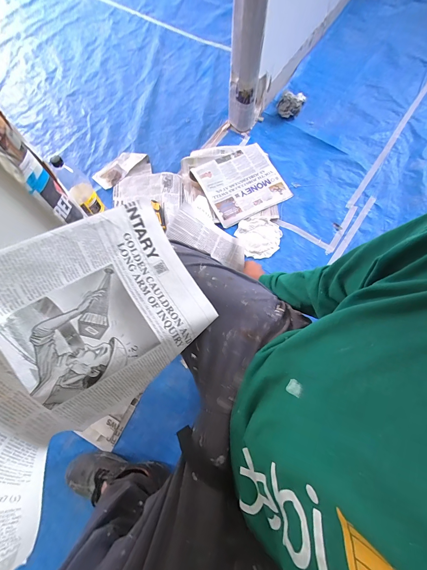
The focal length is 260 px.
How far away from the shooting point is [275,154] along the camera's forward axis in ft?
3.602

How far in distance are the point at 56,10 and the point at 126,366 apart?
7.263 ft

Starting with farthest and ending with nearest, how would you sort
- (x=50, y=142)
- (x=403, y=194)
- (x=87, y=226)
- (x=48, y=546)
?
(x=50, y=142)
(x=403, y=194)
(x=48, y=546)
(x=87, y=226)

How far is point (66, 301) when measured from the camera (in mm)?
365

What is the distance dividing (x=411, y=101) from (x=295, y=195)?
2.357 ft

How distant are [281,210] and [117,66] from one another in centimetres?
120.7

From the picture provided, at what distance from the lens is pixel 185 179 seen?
104.1cm

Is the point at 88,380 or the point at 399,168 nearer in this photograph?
the point at 88,380

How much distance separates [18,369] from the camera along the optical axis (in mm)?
326

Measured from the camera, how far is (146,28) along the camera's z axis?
4.744 ft

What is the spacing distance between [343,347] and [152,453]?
2.318 feet

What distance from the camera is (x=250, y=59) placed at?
88.8cm

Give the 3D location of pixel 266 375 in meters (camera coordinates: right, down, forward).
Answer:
(0.073, 0.125, 0.358)

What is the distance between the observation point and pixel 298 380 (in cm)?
31.0

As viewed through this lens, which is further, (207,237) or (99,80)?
(99,80)

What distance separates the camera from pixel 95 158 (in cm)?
112.3

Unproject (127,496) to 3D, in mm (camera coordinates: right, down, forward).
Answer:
(-175, 432, 531)

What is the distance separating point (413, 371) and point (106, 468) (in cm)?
74.9

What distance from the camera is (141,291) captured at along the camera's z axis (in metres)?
0.430

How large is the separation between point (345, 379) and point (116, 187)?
1.087 m

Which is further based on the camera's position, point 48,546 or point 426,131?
point 426,131

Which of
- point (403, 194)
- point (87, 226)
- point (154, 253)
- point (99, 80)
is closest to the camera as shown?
point (87, 226)

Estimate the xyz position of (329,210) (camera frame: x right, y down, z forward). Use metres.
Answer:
(0.442, -0.285, 0.992)
